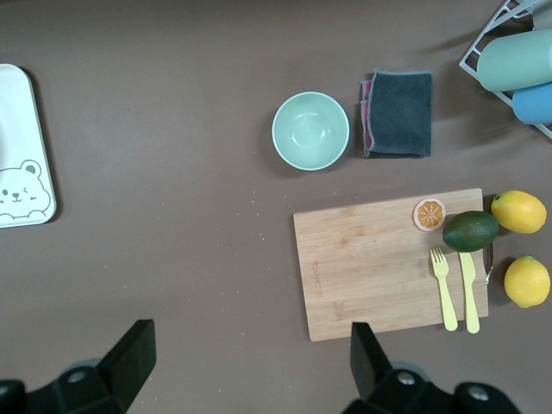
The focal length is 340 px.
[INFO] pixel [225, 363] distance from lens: 24.6in
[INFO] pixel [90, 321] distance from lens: 24.0in
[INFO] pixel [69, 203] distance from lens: 22.9in
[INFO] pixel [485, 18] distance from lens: 21.6in
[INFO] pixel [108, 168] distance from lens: 22.6in
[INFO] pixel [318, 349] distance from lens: 24.5in
